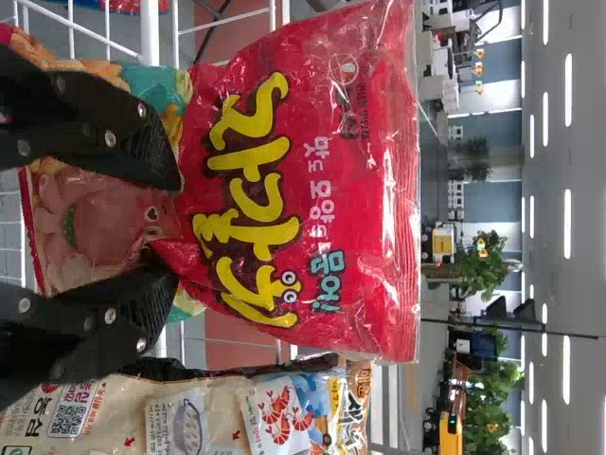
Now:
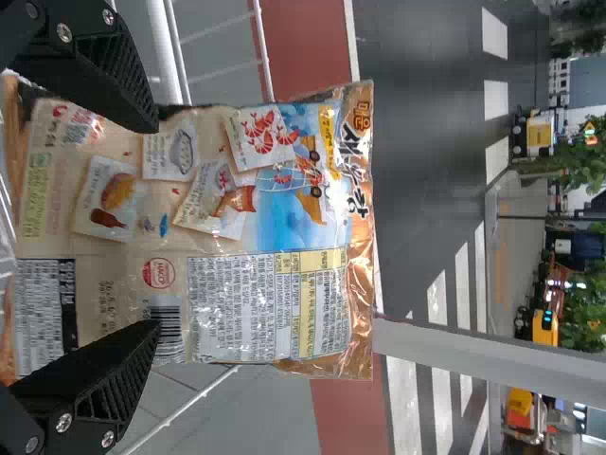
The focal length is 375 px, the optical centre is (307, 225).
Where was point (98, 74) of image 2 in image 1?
on the gripper
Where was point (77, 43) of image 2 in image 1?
on the gripper
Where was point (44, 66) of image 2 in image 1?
on the gripper
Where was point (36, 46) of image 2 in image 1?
on the gripper
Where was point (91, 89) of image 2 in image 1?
on the gripper
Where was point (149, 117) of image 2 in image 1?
moved
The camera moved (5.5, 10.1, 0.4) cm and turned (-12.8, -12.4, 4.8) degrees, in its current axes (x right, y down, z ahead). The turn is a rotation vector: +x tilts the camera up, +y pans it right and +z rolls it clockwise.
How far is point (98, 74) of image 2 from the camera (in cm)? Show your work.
Match in image 1: it moves with the camera, so can't triangulate
Depth: about 11.3 cm
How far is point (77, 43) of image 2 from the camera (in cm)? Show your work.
Match in image 1: it moves with the camera, so can't triangulate
Depth: about 10.1 cm
